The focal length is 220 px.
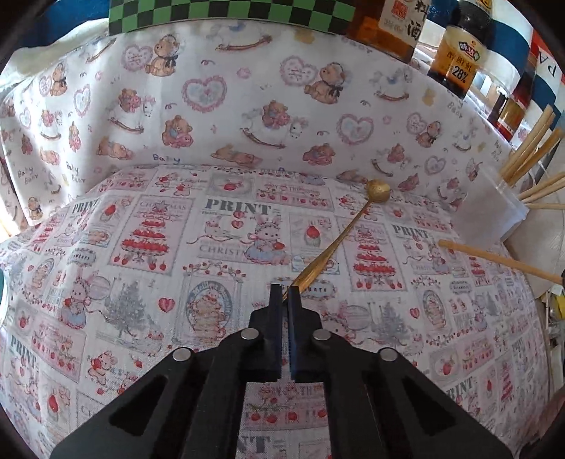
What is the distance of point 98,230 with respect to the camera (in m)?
0.132

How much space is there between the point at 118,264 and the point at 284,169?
0.552 ft

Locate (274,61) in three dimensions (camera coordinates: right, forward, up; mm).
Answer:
(-5, 124, 131)

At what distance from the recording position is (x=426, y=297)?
0.151 m

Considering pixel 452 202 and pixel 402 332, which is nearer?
pixel 402 332

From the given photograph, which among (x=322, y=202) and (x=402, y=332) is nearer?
(x=402, y=332)

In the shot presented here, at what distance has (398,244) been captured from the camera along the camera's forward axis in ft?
0.604

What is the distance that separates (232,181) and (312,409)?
190mm

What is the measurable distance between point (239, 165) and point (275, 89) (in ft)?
0.266

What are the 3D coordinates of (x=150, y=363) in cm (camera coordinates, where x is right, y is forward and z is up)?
(-7.3, 8.8, -7.1)

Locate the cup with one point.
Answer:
(491, 208)

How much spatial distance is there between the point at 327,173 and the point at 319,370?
0.190 m

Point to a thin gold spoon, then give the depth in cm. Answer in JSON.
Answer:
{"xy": [339, 237], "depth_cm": 17.5}

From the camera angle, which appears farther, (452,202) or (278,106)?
(452,202)

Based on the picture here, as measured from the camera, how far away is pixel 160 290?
0.388 feet

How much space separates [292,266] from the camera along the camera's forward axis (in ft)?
0.489

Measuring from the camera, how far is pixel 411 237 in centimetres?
19.6

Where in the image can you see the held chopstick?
(494, 260)

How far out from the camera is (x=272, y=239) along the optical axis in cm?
16.1

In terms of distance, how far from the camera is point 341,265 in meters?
0.157
